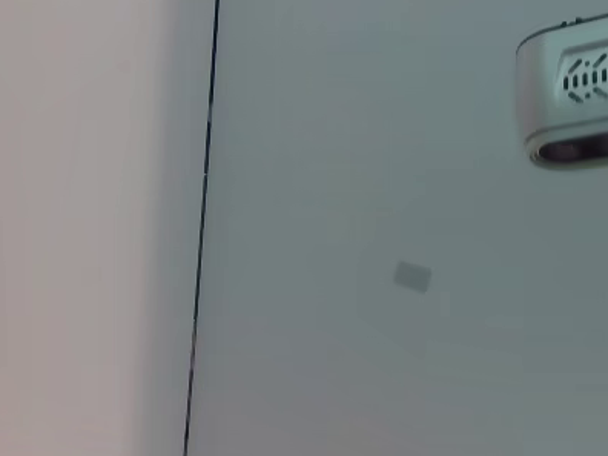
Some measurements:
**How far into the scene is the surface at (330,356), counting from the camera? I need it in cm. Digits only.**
80.7

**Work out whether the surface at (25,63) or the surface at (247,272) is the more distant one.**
surface at (247,272)

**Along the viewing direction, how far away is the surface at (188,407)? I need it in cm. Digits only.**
84.9

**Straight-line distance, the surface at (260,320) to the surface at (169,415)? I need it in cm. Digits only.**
11.3

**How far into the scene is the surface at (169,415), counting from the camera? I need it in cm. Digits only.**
82.4

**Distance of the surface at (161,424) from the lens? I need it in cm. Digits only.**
81.2

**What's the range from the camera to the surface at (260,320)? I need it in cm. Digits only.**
83.2

